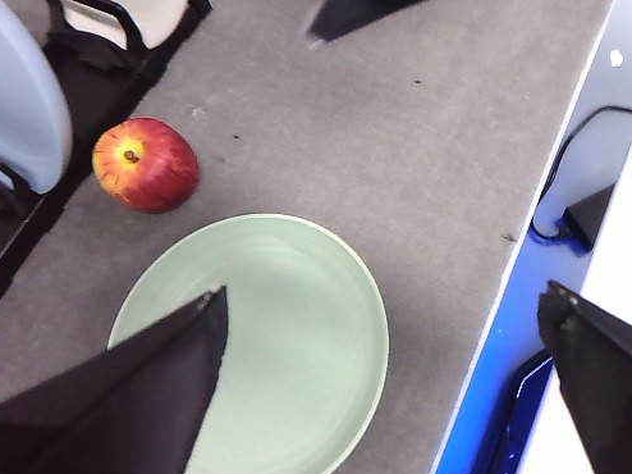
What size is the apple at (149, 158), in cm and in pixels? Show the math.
Physical size ≈ 6.5 cm
Edge pixels: (123, 201), (169, 127)
Size in the image = √((169 - 123)² + (201 - 127)²) = 87 px
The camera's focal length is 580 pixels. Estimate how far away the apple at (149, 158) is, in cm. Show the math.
Depth = focal length × physical size / size in the image = 580 × 6.5 / 87 = 43.3 cm
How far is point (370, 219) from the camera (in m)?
0.466
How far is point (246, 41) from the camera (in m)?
0.557
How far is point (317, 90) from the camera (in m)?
0.525
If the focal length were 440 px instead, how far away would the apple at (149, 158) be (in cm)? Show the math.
Depth = focal length × physical size / size in the image = 440 × 6.5 / 87 = 32.9 cm
